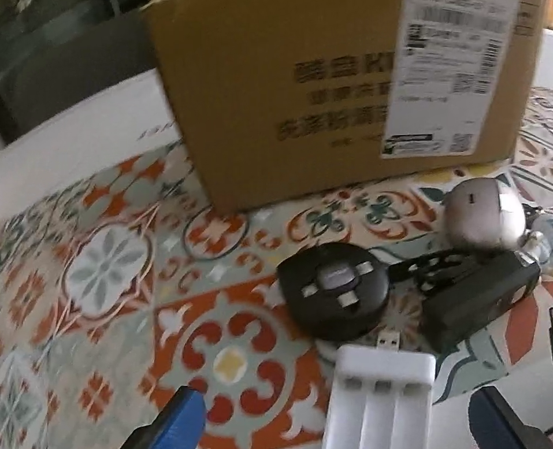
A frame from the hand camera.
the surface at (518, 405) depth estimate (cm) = 12.8
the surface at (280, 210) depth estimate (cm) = 24.9
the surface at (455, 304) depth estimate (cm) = 14.6
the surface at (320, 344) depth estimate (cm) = 17.6
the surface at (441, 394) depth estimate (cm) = 14.4
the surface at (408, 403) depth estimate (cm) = 13.9
